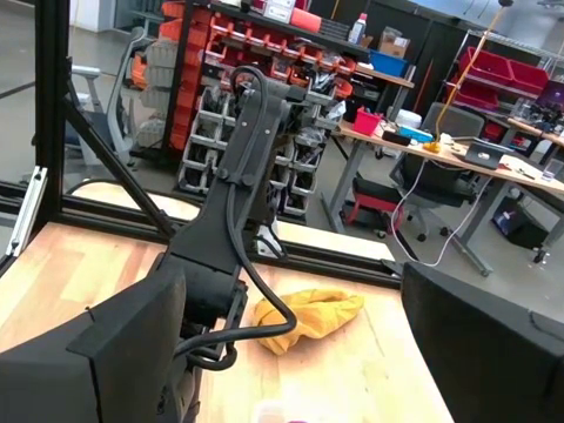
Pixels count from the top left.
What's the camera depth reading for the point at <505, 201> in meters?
3.91 meters
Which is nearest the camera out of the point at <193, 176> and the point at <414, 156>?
the point at <193, 176>
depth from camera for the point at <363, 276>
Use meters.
0.80 meters
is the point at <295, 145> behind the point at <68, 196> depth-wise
yes
